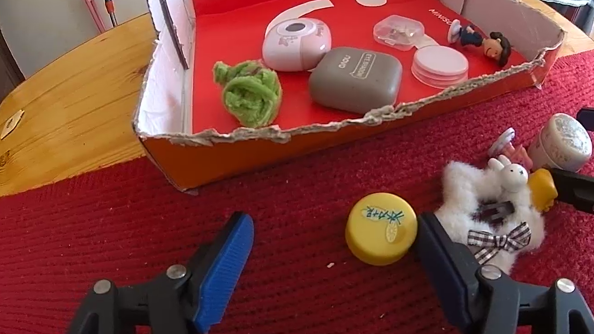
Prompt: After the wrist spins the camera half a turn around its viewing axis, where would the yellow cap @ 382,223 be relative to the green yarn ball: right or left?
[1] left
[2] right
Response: 1

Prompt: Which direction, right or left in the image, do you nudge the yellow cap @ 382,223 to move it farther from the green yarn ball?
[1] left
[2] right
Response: 2

